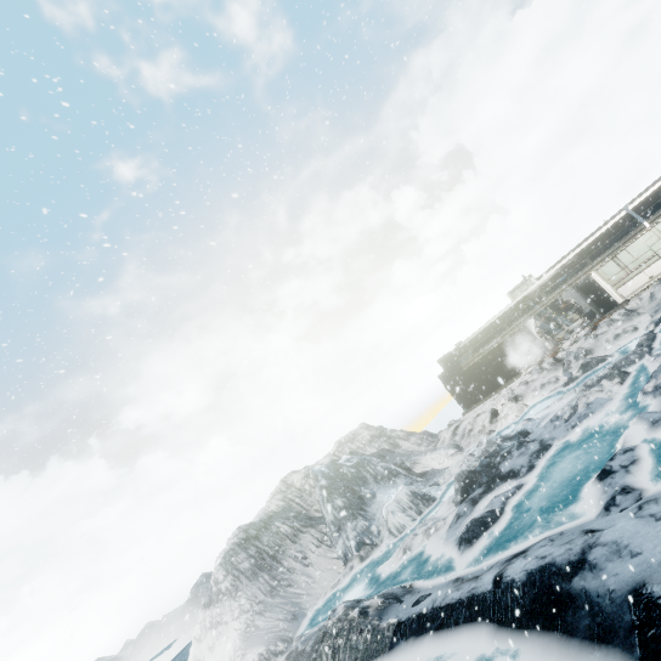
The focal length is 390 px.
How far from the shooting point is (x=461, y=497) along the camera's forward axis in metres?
16.5

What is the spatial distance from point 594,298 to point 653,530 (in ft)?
74.3

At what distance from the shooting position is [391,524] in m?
19.7

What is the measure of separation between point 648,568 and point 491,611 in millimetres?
3760

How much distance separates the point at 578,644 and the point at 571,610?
0.63 meters

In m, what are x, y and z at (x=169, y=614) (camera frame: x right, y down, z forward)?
(-20.31, 36.18, 51.09)

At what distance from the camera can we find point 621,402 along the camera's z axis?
1419 centimetres

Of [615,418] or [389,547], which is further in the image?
[389,547]

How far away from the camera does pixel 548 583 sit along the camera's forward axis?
784 cm

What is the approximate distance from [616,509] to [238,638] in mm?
17382

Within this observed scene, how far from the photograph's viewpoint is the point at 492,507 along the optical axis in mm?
13783

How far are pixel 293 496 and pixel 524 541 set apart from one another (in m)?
20.0

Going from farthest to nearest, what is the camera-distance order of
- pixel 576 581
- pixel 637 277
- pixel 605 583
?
pixel 637 277 → pixel 576 581 → pixel 605 583

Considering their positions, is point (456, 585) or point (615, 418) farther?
point (615, 418)

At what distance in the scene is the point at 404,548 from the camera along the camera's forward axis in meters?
16.6

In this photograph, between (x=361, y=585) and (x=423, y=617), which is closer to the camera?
(x=423, y=617)

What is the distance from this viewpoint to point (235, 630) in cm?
1894

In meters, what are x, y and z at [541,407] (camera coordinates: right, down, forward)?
(12.44, 4.55, 22.29)

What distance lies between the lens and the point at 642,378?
15186 millimetres

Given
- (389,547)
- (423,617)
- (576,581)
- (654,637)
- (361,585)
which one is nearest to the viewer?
(654,637)

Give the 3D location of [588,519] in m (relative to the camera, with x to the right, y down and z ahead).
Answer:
(6.40, 4.67, 9.34)

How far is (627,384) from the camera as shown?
49.8ft

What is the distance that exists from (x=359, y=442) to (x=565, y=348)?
16839 millimetres
